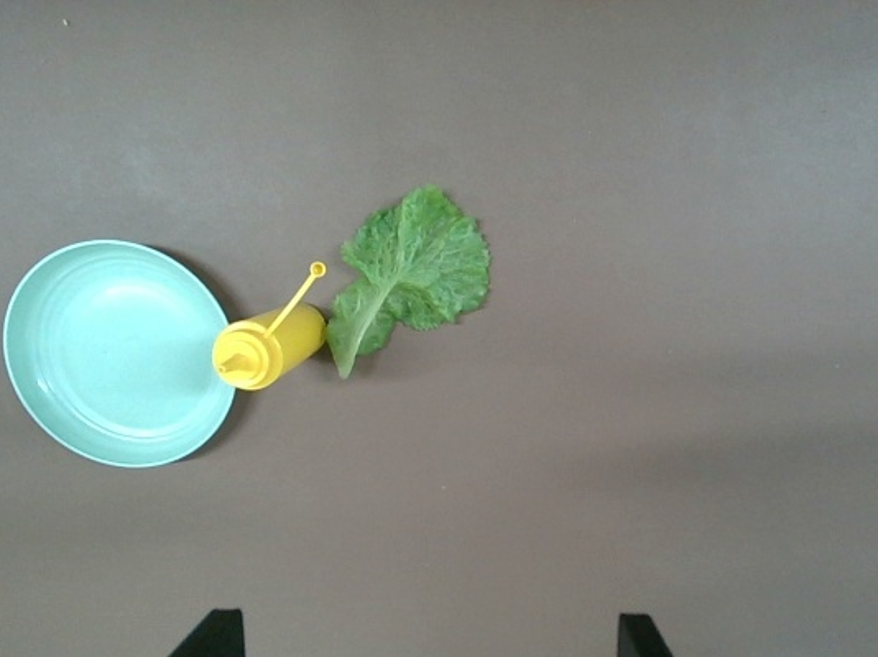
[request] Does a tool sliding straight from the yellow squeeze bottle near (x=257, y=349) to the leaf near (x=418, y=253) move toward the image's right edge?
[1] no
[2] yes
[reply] [2]
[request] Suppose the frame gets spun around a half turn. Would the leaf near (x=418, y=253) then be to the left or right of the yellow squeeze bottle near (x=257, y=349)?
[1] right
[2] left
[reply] [2]
